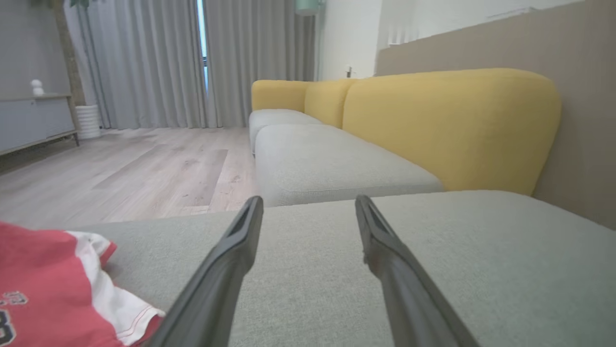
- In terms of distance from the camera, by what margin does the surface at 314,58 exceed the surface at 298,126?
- Around 195 centimetres.
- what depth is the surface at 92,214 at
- Around 109 centimetres.
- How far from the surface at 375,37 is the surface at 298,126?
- Around 100 centimetres.
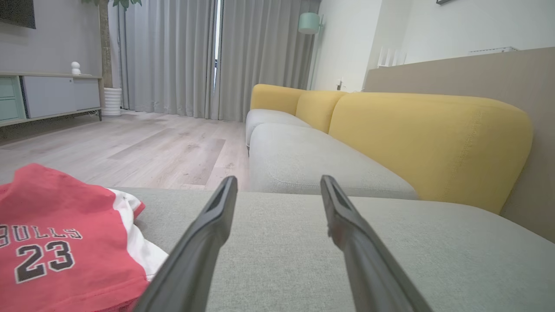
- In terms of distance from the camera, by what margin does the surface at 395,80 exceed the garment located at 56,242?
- Around 128 centimetres.
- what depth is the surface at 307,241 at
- Around 31 centimetres.
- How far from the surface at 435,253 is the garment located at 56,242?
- Around 47 centimetres.
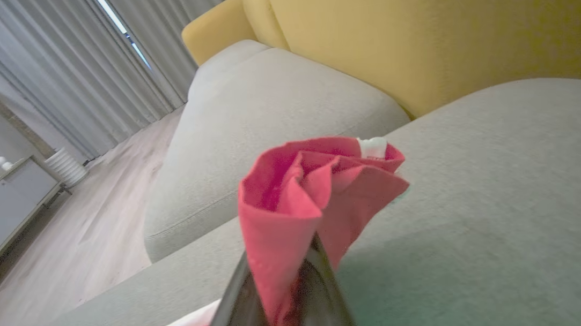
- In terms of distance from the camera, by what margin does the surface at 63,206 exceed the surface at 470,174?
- Around 203 centimetres.
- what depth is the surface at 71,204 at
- Around 219 centimetres.
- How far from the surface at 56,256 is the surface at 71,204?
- Around 91 centimetres.
